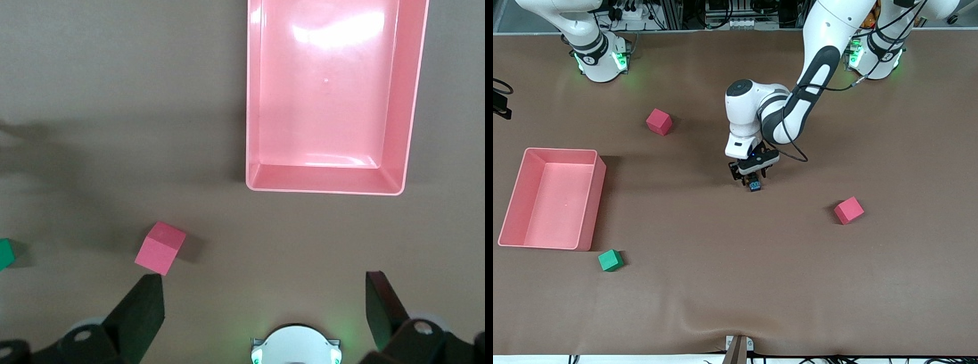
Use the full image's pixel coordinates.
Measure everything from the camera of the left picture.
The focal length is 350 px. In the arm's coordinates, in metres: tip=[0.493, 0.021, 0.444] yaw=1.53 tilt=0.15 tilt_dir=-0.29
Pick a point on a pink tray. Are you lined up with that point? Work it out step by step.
Pink tray: pixel (410, 79)
Where the gripper would land: (287, 119)
Gap right in the picture ≈ 0.182 m
Gap up in the picture ≈ 0.070 m
Picture right, in the arm's axes = (cos(yaw), sin(yaw)) = (cos(1.53), sin(1.53)) = (0.041, 0.999)
Picture up, in the arm's axes = (-sin(yaw), cos(yaw)) = (-0.999, 0.041)
Move = gap right × picture right + gap up × picture up = 0.182 × (0.041, 0.999) + 0.070 × (-0.999, 0.041) = (-0.062, 0.185) m
New position = tip + move = (0.493, 0.021) + (-0.062, 0.185) = (0.431, 0.206) m
Distance to move = √((-0.062)² + 0.185²) = 0.195 m
Lined up (within 0.02 m)? 0.195 ≥ 0.02, so no
